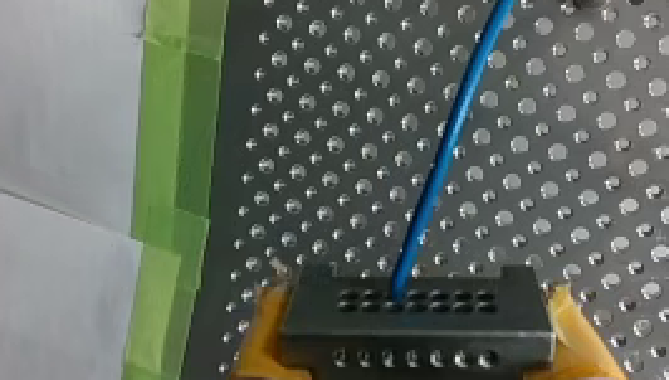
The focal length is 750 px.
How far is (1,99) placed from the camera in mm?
504

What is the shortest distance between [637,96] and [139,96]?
0.924 ft

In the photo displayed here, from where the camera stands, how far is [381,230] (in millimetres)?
420

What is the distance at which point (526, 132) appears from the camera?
0.383m

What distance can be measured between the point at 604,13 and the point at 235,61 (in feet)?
0.663

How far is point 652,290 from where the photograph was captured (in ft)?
1.227

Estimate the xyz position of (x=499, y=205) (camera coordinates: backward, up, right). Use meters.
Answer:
(-0.394, -0.008, 0.087)

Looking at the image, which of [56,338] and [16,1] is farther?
[56,338]

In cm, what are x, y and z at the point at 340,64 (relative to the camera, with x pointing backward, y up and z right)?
(-41.4, 6.8, 0.4)

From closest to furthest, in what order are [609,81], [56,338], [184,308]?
[609,81] < [184,308] < [56,338]

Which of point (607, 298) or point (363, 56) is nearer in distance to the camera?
point (607, 298)

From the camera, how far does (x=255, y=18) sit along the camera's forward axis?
1.404 feet

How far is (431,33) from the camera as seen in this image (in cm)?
39.3

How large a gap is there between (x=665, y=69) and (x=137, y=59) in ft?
0.964

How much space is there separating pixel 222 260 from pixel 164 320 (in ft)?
0.193

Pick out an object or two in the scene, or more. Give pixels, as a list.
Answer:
- connector [418,320]
- blue cable [466,99]

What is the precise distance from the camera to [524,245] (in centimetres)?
39.4

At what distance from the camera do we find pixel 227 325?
46.5 centimetres
